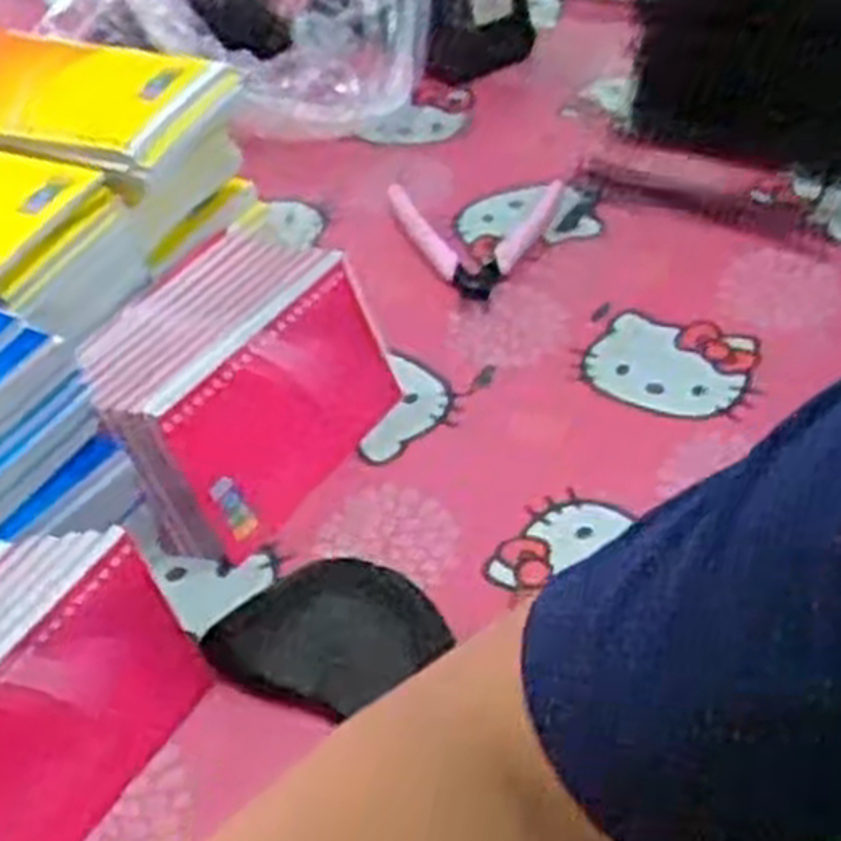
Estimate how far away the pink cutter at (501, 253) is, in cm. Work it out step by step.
Opposite edges: (386, 192), (566, 187)
Real size across the view: about 10.2 cm
Apparent size = sqrt((566 - 386)^2 + (192 - 187)^2) = 180 px
Focal length: about 1250 px
Depth = focal length * real size / apparent size = 1250 * 10.2 / 180 = 70.8 cm
